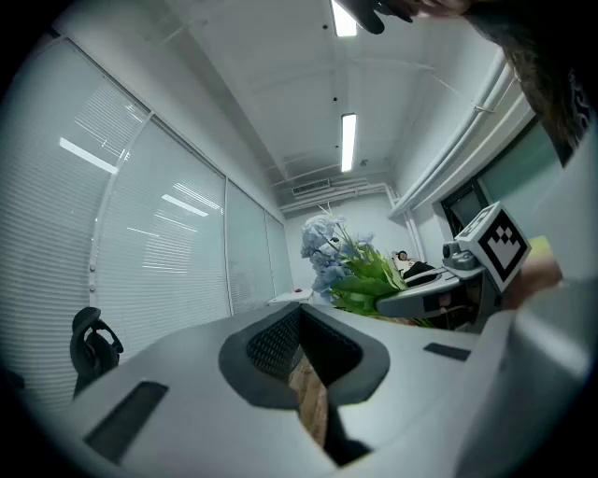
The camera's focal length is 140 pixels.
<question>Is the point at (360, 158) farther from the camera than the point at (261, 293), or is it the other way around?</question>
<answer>The point at (360, 158).</answer>
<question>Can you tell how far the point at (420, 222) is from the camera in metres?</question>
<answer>2.50 m.</answer>
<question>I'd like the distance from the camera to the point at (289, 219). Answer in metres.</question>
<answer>3.68 m.</answer>
